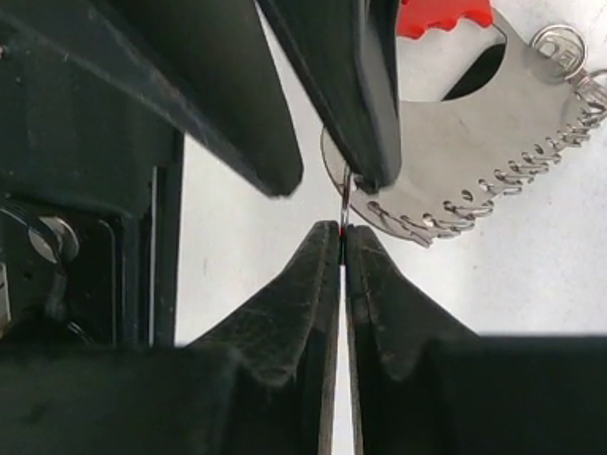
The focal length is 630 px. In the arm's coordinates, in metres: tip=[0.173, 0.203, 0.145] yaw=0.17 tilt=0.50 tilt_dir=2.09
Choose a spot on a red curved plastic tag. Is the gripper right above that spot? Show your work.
Red curved plastic tag: at (439, 0)
Spot straight below the gripper: (405, 77)
Offset right in the picture ≈ 0.014 m
Offset up in the picture ≈ 0.036 m
Picture right, in the arm's axes = (cos(yaw), sin(yaw)) = (cos(0.17), sin(0.17)) = (0.986, 0.169)
Picture up, in the arm's axes = (-sin(yaw), cos(yaw)) = (-0.169, 0.986)
Move = offset right * picture right + offset up * picture up = 0.014 * (0.986, 0.169) + 0.036 * (-0.169, 0.986) = (0.008, 0.038) m
New position = tip + move = (0.173, 0.203) + (0.008, 0.038) = (0.181, 0.241) m
Distance to move = sqrt(0.008^2 + 0.038^2) = 0.039 m
Lined up (within 0.02 m)? 0.039 >= 0.02, so no
